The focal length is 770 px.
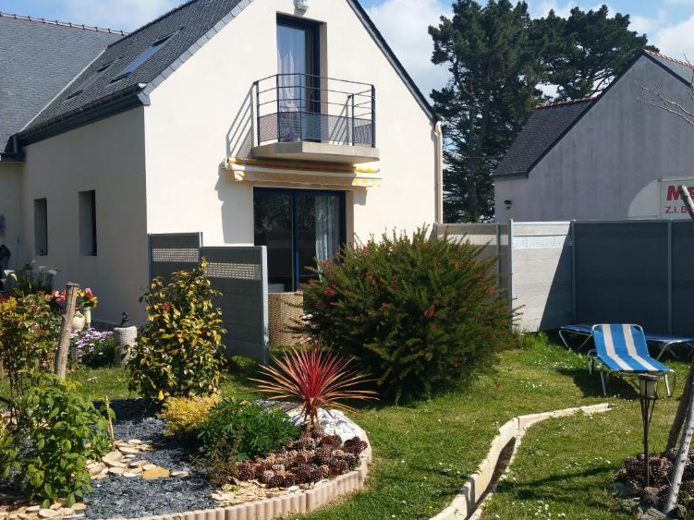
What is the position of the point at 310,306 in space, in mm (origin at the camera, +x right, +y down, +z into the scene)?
(-481, 617, 10315)

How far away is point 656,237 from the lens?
14087mm

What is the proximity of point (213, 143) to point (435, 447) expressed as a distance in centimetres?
888

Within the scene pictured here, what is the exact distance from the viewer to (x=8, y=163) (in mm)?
18365

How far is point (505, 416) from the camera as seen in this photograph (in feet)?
29.5

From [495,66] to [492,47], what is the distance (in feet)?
3.65

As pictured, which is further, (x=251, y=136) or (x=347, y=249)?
(x=251, y=136)

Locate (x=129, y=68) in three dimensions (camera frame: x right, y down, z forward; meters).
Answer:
(-4.64, -4.09, 16.54)

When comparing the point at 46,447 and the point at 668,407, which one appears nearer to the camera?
the point at 46,447

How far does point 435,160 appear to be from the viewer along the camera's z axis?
18323mm

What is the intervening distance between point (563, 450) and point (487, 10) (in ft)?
145

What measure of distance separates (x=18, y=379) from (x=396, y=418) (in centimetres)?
410

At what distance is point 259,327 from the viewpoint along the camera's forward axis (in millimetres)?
11101

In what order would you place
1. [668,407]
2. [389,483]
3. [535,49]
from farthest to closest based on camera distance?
[535,49]
[668,407]
[389,483]

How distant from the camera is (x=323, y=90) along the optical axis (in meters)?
16.2

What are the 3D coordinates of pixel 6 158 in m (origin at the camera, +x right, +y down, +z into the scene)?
(-7.91, -2.36, 18.04)

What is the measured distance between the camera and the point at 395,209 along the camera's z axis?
1772 cm

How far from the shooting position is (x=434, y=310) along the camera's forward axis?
955 centimetres

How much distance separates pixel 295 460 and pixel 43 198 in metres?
13.4

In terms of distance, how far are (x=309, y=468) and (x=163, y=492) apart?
1143 mm

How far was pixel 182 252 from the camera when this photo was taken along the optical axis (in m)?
13.1

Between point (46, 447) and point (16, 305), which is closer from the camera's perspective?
point (46, 447)

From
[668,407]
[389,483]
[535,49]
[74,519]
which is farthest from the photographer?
[535,49]
